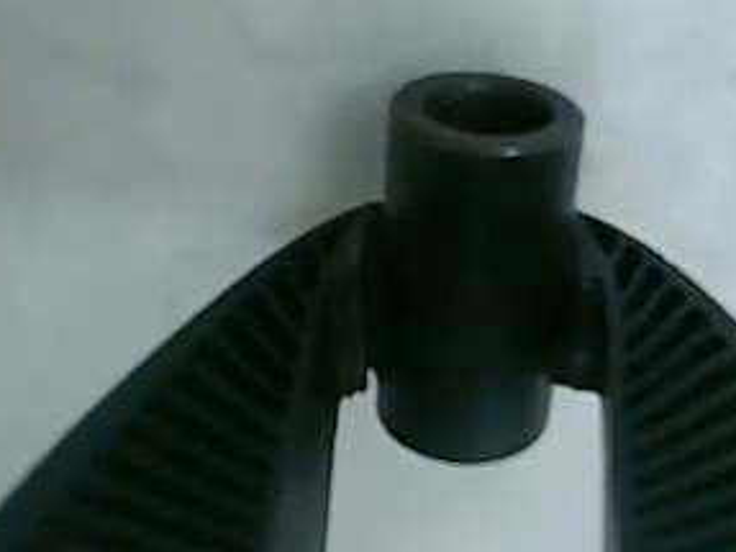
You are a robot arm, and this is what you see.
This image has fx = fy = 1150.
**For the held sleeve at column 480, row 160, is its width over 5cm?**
No.

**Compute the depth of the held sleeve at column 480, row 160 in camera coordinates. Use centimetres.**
Roughly 11.4cm.

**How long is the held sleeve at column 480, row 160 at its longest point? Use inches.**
Roughly 1.7in.

